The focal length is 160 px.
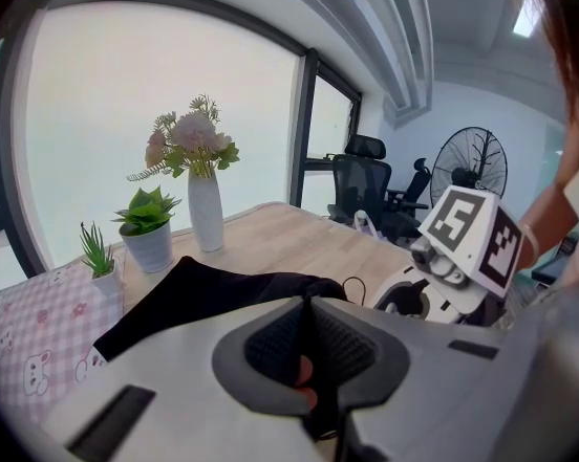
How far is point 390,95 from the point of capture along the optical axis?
1493mm

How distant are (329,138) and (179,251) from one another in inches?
62.05

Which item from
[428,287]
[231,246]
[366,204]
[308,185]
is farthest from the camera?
[308,185]

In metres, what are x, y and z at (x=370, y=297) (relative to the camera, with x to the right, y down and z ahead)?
(0.158, 0.134, 0.278)

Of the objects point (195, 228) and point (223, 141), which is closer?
point (223, 141)

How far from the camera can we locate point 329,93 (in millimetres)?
1123

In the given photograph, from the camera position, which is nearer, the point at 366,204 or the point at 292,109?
the point at 292,109

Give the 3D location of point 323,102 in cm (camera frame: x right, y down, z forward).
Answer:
(28.1, -115.2, 112.8)

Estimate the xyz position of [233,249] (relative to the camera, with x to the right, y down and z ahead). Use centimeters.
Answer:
(-14.2, 4.8, 39.4)

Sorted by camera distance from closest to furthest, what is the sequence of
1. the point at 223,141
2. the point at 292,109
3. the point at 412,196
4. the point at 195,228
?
the point at 223,141
the point at 195,228
the point at 292,109
the point at 412,196

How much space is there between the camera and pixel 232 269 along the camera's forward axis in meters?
0.333

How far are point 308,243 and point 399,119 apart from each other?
113.42 inches

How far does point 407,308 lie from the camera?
142 mm

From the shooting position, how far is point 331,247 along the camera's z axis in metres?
0.431

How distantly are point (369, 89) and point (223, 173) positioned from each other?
1766 mm

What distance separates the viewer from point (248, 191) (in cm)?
105.8

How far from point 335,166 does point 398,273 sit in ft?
3.725

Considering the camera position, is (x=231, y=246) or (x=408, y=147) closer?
(x=231, y=246)

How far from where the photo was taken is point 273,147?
41.22 inches

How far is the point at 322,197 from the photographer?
5.379 ft

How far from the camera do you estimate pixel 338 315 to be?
0.265ft

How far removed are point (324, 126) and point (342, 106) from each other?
412 millimetres

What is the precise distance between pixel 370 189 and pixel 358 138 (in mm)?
433
